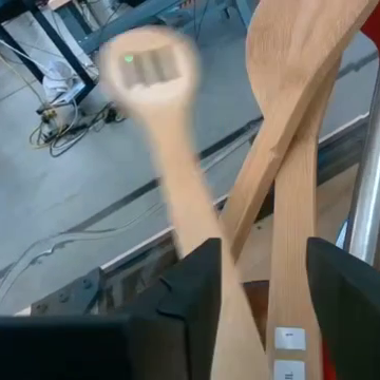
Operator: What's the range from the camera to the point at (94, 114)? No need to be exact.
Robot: Roughly 306 cm.
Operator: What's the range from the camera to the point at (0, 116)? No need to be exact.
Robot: Roughly 425 cm.
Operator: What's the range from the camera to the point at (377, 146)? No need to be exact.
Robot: Roughly 15 cm.
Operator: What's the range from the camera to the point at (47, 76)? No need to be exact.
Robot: Roughly 330 cm.
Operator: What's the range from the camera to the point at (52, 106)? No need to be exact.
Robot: Roughly 337 cm.
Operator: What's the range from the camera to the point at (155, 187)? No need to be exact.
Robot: Roughly 194 cm.
